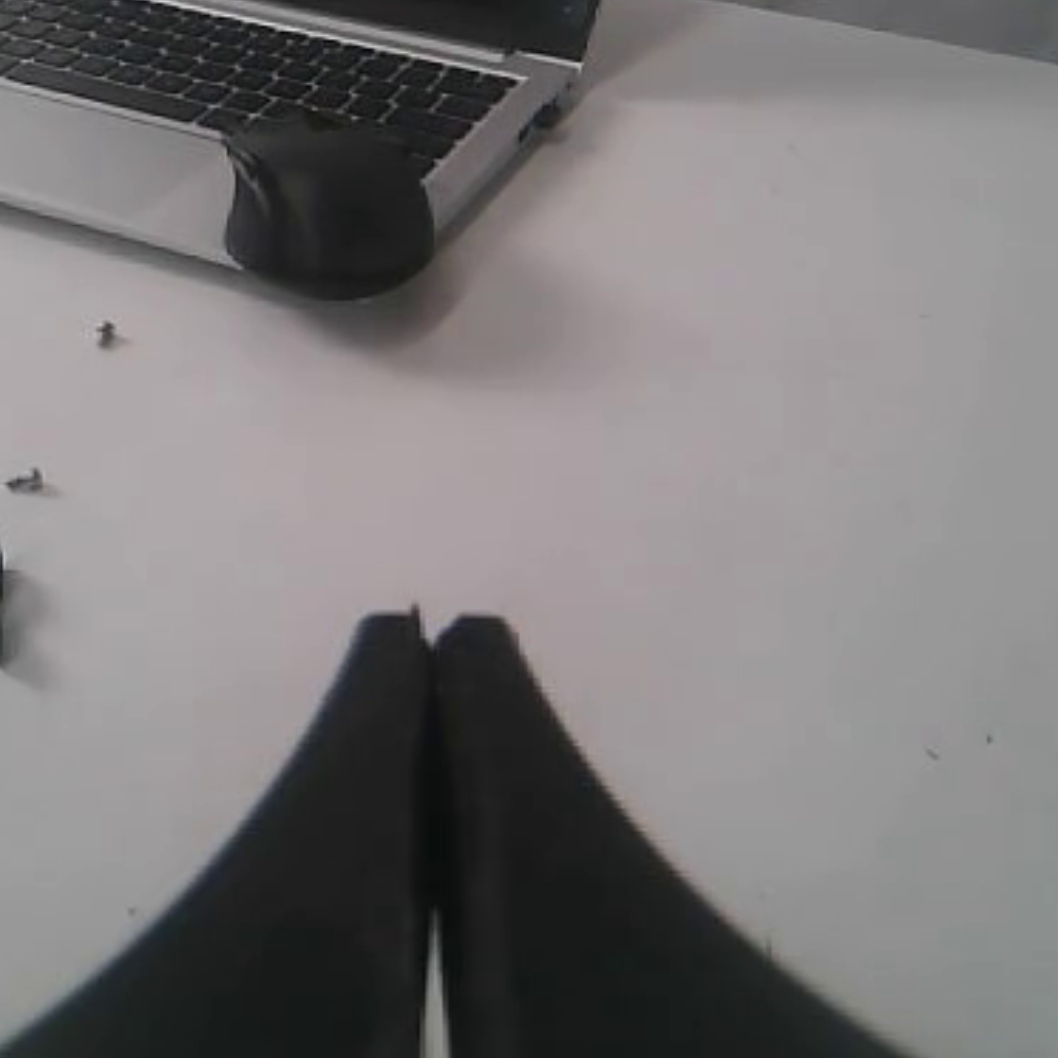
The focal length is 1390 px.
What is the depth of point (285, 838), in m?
0.08
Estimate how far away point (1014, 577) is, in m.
0.37
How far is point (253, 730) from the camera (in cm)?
31.8
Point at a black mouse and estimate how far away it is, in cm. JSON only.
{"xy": [327, 222], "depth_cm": 44.0}
